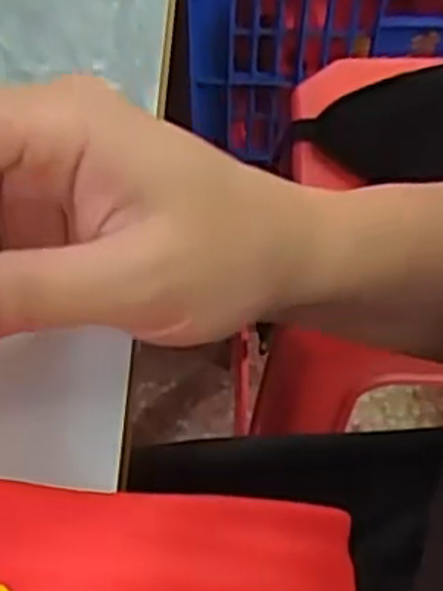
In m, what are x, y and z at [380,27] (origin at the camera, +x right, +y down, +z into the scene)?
(0.178, -0.299, 1.062)

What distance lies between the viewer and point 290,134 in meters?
0.759

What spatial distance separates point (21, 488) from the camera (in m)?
0.225

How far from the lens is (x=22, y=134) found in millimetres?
209

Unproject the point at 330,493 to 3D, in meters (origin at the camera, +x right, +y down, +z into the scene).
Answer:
(0.044, 0.080, 0.346)

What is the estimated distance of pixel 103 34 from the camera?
1.222ft

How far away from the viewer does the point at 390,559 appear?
11.85 inches

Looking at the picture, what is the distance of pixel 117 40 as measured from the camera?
1.215 ft

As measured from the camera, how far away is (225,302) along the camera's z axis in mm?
222

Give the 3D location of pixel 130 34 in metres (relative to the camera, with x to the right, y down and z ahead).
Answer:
(-0.038, -0.105, 0.372)

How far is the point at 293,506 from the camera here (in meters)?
0.279

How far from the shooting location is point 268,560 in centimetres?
26.0
